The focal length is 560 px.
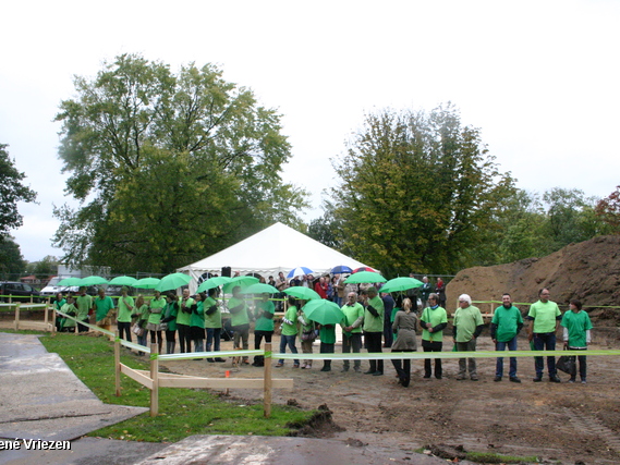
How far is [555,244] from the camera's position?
61691 millimetres

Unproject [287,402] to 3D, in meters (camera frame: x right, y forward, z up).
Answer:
(-0.36, 8.85, -2.68)

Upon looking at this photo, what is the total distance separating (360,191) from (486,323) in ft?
47.8

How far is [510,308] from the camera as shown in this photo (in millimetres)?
11527

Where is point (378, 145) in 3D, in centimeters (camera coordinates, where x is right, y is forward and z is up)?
(457, 3738, 580)

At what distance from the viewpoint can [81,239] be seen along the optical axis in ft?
128

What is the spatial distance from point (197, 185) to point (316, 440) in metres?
29.9

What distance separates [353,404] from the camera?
30.1 ft

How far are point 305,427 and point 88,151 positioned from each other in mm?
35716

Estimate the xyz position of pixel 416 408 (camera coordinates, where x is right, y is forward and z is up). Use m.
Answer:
(1.69, 8.86, -2.79)

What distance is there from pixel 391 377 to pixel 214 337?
476cm

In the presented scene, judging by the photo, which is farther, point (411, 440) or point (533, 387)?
point (533, 387)

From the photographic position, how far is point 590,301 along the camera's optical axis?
20695mm

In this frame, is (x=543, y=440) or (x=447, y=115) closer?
(x=543, y=440)

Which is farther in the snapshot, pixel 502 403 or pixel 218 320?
pixel 218 320

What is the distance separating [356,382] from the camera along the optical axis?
1117 cm

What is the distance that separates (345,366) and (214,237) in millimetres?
27589

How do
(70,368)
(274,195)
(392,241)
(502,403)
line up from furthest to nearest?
(274,195) → (392,241) → (70,368) → (502,403)

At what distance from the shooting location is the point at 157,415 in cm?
761

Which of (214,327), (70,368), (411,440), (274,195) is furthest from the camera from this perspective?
(274,195)

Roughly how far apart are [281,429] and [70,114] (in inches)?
1440

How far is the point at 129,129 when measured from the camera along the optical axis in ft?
126

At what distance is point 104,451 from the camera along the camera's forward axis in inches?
239
